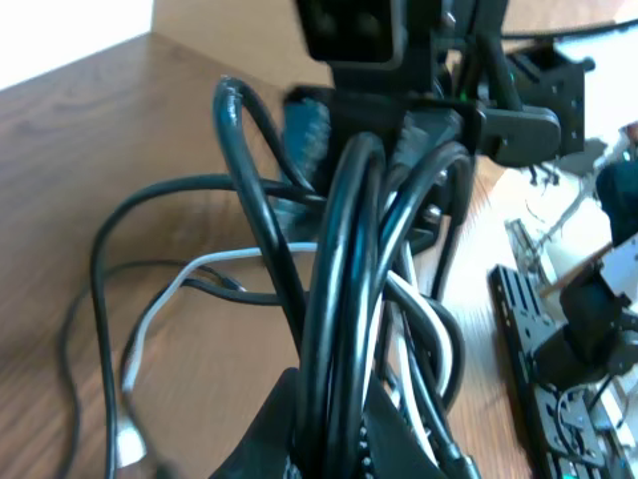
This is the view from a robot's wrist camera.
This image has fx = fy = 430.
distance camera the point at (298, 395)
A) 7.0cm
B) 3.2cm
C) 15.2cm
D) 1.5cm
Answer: A
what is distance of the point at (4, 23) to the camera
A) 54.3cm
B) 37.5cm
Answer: A
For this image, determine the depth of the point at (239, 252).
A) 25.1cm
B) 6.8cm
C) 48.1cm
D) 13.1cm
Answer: C
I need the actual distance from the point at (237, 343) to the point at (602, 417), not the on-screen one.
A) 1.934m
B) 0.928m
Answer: A
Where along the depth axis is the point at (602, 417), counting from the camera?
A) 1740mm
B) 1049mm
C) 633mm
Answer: A
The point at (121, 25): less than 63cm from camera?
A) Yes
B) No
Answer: B
